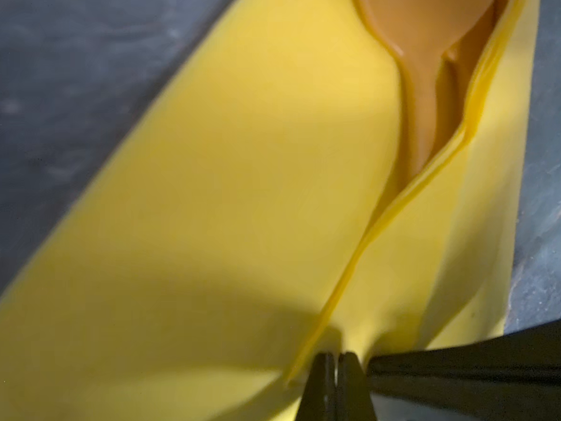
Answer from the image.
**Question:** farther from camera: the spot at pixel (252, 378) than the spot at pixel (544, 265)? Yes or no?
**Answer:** No.

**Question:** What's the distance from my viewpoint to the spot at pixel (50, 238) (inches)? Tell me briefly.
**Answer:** 2.5 inches from the camera.

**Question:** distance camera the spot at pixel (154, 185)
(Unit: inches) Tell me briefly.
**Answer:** Roughly 2.6 inches from the viewpoint.

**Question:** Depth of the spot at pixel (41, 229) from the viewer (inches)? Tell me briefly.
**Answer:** Depth: 2.5 inches.

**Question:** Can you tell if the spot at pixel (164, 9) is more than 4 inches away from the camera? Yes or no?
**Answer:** No.

